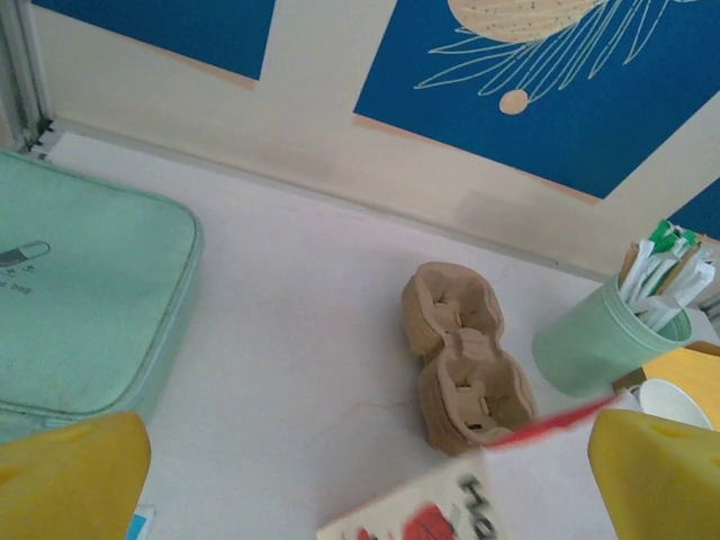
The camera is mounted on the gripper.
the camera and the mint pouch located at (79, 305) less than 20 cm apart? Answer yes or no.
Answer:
no
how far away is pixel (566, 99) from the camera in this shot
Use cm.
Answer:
56.0
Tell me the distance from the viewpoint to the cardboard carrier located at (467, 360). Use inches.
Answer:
18.1
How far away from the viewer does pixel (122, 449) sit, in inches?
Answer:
3.4
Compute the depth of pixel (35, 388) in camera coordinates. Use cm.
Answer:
29.7
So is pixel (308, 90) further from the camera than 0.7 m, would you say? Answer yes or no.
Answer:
no
